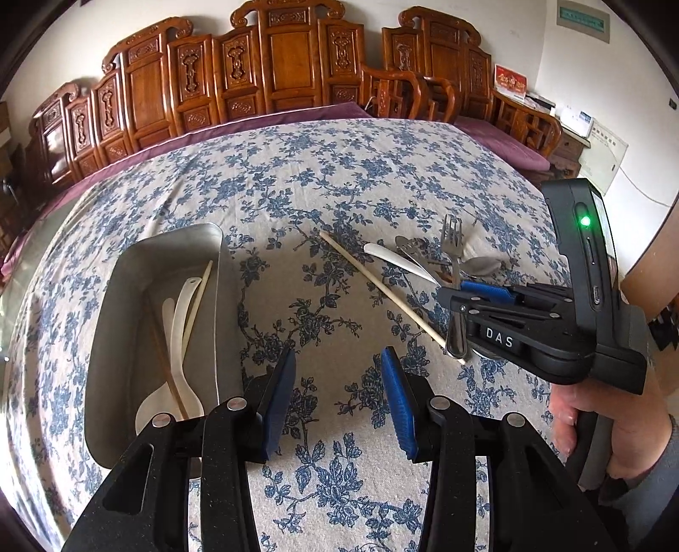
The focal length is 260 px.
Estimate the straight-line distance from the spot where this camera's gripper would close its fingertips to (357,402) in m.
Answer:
0.07

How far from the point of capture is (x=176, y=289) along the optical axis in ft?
0.76

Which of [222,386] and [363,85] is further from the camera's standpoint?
[363,85]

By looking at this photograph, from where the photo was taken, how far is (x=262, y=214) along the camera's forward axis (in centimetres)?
30.8

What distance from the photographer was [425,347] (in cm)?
20.6

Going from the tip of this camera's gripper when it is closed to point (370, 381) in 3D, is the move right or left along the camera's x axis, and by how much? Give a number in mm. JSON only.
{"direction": "right", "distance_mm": 24}

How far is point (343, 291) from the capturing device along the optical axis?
0.24 metres

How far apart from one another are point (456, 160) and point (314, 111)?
2.571ft

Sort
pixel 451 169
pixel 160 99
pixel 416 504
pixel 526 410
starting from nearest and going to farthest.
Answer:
pixel 416 504 → pixel 526 410 → pixel 451 169 → pixel 160 99

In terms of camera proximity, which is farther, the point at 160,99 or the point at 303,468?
the point at 160,99

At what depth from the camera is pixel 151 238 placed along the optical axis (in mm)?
207

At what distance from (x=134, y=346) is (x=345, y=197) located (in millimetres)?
305

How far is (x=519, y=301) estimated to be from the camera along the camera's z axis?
0.18 m

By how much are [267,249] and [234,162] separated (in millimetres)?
257

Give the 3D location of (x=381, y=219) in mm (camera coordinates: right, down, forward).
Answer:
(51, -84, 304)

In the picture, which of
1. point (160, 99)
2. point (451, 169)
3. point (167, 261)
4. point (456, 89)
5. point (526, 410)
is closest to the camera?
point (526, 410)

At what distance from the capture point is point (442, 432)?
0.210ft

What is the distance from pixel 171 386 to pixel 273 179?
316 mm

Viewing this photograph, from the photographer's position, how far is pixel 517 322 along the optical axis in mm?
127

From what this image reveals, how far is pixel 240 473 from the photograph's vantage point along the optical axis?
2.00 inches

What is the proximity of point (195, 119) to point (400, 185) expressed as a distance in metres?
1.13

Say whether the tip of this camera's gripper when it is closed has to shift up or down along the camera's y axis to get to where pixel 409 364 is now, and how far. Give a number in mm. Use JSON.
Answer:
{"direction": "down", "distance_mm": 25}

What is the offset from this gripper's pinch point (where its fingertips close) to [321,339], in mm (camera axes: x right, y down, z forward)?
(-14, 6, 79)

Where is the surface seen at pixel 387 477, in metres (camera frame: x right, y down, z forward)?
(0.033, 0.130, 0.144)

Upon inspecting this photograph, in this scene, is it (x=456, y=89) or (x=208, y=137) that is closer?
(x=456, y=89)

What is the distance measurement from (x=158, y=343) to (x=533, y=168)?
4.241ft

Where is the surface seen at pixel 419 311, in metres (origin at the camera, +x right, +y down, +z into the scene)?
(0.073, 0.020, 0.228)
